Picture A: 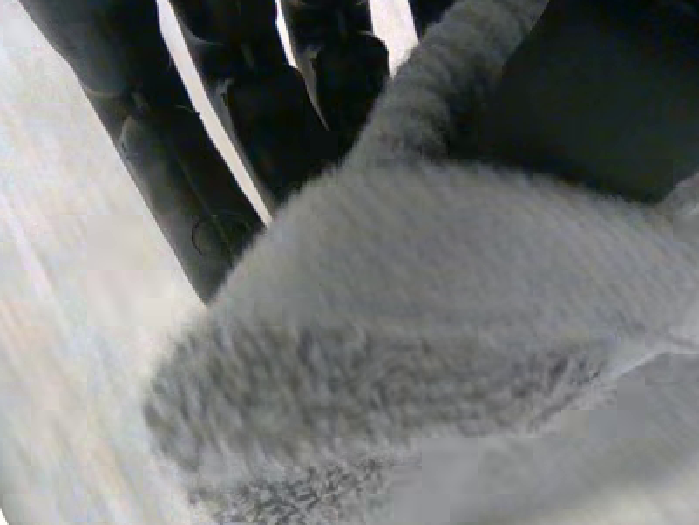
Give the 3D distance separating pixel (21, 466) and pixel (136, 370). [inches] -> about 4.6 inches
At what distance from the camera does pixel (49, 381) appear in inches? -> about 23.1 inches
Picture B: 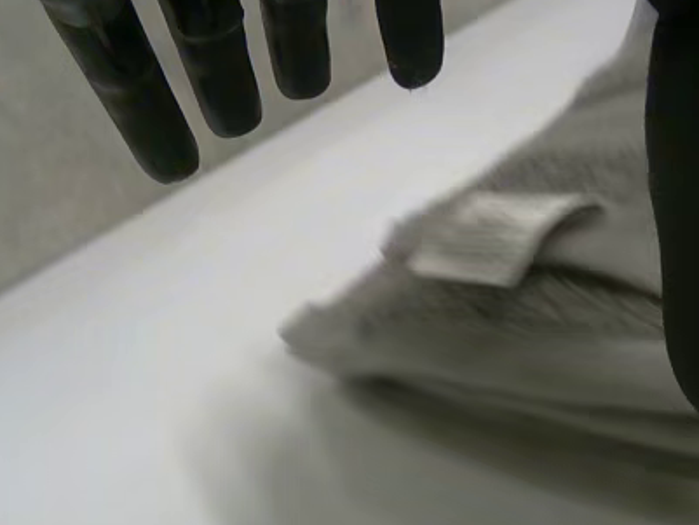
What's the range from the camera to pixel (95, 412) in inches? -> about 16.3 inches
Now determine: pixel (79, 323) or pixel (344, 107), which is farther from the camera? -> pixel (344, 107)
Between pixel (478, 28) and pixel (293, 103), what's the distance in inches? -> about 8.5 inches
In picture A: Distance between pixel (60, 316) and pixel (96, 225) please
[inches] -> about 3.2 inches
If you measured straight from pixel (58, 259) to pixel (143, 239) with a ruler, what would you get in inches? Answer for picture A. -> about 2.9 inches
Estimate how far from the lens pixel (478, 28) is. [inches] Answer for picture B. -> about 28.6 inches
